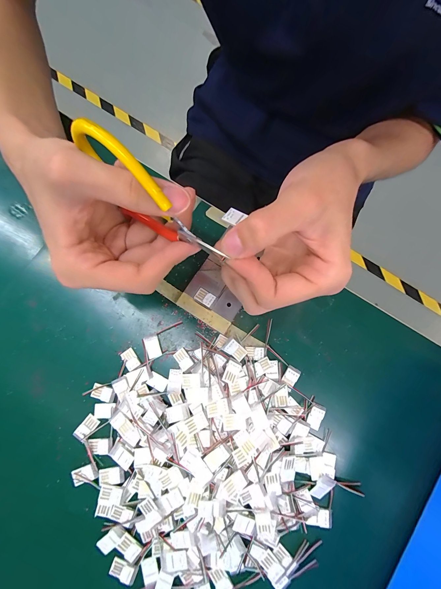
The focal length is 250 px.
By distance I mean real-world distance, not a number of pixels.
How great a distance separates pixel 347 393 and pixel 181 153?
0.454 metres

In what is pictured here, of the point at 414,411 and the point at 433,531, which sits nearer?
the point at 433,531

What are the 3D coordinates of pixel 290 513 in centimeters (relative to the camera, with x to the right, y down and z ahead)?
(5.5, 17.0, 19.8)

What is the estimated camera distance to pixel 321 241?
0.153 meters

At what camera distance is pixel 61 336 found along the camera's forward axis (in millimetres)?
224

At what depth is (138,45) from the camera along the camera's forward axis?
1163 mm

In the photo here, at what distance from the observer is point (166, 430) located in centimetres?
19.9

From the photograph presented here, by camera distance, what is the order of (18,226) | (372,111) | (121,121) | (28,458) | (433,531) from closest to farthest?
(433,531) → (28,458) → (18,226) → (372,111) → (121,121)

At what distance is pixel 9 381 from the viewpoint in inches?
8.50

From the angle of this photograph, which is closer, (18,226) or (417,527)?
(417,527)

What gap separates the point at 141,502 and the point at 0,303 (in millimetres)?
206

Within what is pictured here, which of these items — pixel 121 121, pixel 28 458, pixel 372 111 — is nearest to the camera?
pixel 28 458

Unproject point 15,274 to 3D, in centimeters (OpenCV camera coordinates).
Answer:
(-18.7, -1.8, 23.3)

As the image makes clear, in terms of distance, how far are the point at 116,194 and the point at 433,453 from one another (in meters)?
0.309

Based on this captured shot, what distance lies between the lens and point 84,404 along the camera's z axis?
8.39 inches

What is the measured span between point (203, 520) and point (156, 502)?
0.037 meters

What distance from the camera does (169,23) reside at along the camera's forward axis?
1.206m

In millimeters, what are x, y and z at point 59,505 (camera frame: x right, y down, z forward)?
(-128, 167, 201)

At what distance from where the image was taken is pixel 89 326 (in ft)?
0.743

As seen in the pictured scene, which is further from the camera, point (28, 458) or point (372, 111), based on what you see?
point (372, 111)

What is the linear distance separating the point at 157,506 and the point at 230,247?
19.7cm

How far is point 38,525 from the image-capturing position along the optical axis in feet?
0.657

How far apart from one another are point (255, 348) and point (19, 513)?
22.9cm
